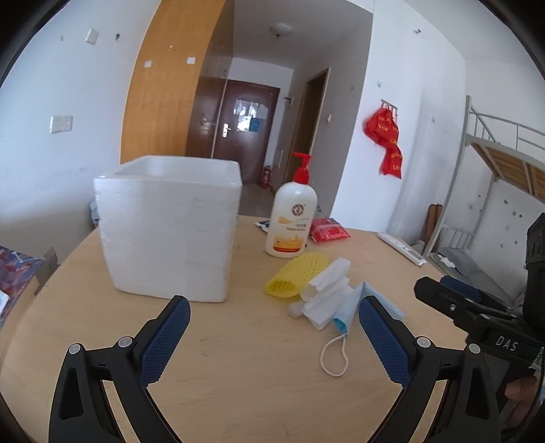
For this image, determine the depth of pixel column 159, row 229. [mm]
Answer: 201
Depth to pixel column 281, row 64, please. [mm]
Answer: 2985
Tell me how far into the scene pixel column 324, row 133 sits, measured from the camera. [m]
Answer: 1.931
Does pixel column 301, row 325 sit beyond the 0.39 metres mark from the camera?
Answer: no
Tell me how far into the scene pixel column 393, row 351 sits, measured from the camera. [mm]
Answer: 66
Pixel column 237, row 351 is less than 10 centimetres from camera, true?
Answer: no
